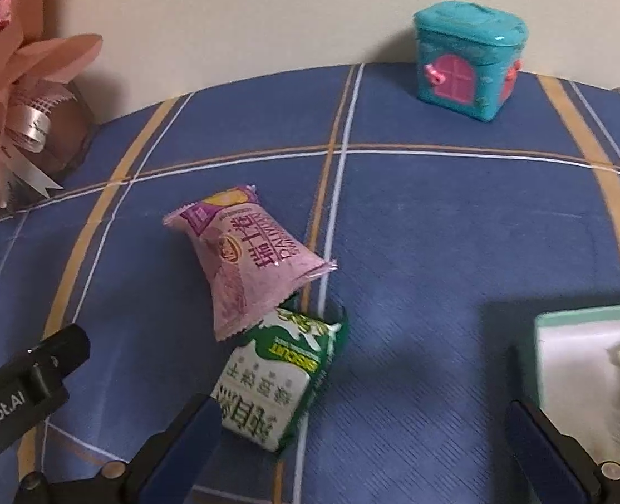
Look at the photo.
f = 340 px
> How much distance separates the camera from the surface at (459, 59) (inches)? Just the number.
8.7
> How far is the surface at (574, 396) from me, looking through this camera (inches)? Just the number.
4.7
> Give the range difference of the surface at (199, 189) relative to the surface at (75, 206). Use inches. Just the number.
-1.8
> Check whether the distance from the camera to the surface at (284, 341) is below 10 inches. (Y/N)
Y
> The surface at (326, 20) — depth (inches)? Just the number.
12.2
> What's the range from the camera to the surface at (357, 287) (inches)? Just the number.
7.2
